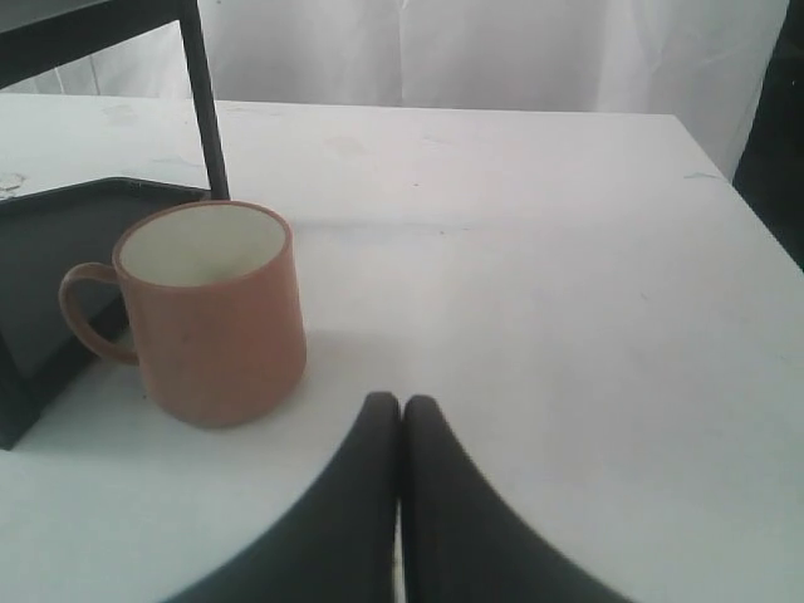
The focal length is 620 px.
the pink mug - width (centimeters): 11.3
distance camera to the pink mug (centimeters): 27.9
